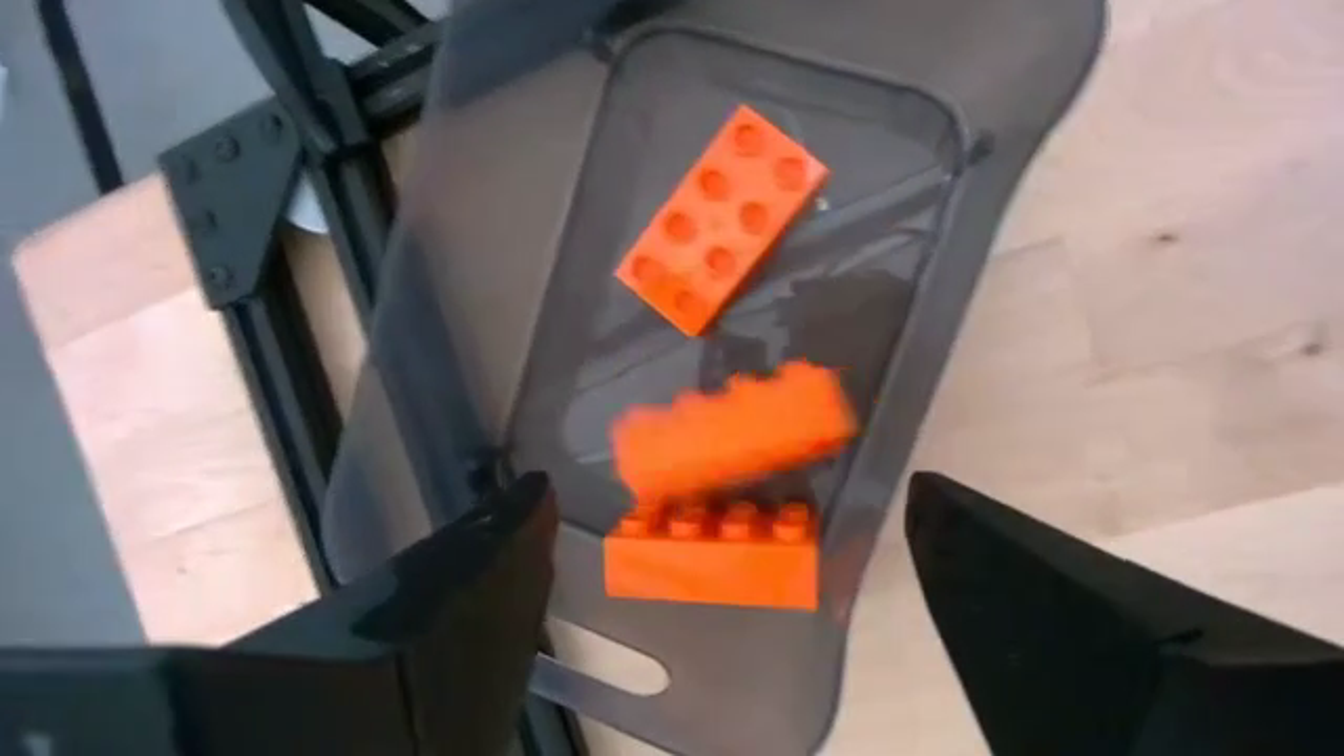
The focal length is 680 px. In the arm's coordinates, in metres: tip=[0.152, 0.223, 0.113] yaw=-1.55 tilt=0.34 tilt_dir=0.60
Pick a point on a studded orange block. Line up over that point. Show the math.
Studded orange block: at (752, 179)
Going straight down, the gripper lands at: (771, 434)
Offset right in the picture ~ -0.006 m
Offset up in the picture ~ 0.071 m
Picture right, in the arm's axes = (cos(yaw), sin(yaw)) = (cos(-1.55), sin(-1.55)) = (0.021, -1.000)
Picture up, in the arm's axes = (-sin(yaw), cos(yaw)) = (1.000, 0.021)
Move = offset right * picture right + offset up * picture up = -0.006 * (0.021, -1.000) + 0.071 * (1.000, 0.021) = (0.071, 0.007) m
New position = tip + move = (0.152, 0.223) + (0.071, 0.007) = (0.223, 0.230) m
Length of the move = sqrt(0.071**2 + 0.007**2) = 0.071 m
Lined up before the move (within 0.02 m)? 0.071 >= 0.02, so no
